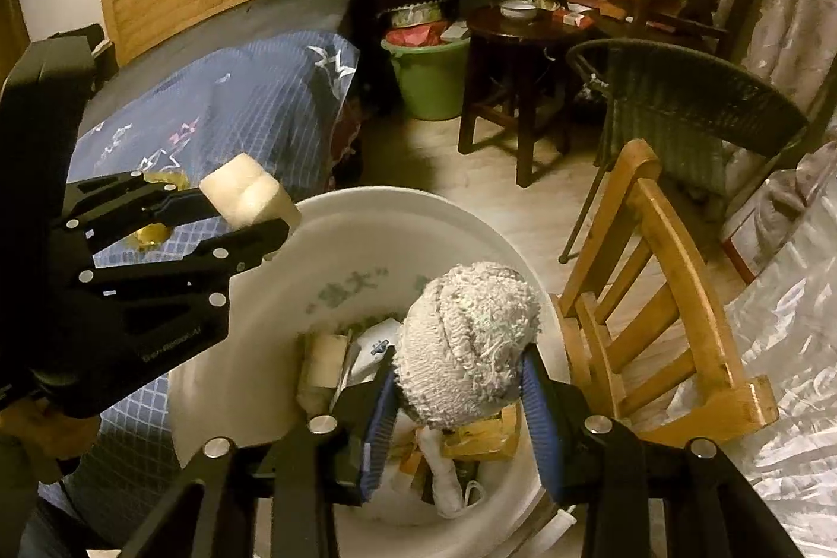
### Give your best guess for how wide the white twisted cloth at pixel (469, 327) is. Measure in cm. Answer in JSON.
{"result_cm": 3.9}

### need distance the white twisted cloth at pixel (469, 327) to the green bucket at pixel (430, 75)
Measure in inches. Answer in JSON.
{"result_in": 44.5}

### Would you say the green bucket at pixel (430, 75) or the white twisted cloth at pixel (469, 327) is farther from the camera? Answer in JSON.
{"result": "green bucket"}

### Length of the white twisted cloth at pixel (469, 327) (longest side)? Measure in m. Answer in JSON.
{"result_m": 0.057}

